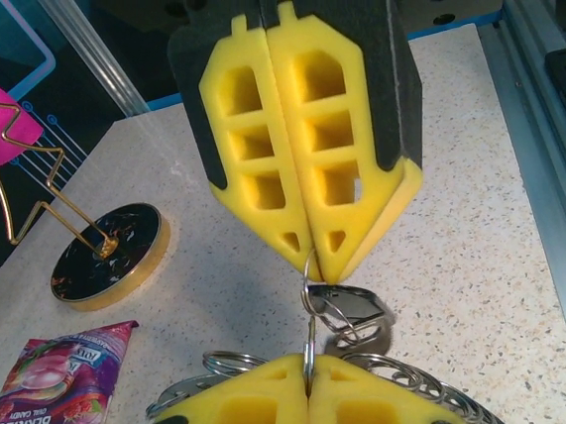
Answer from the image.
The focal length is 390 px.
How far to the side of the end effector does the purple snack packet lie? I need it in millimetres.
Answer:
The side offset from the fingertips to the purple snack packet works out to 221 mm left.
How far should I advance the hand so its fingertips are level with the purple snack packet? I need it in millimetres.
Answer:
Moving straight along its axis, the tool tip reaches the level of the purple snack packet after 142 mm.
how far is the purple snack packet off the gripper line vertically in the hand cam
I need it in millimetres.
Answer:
In the end effector's frame, the purple snack packet's up/down displacement from the approach line is 211 mm down.
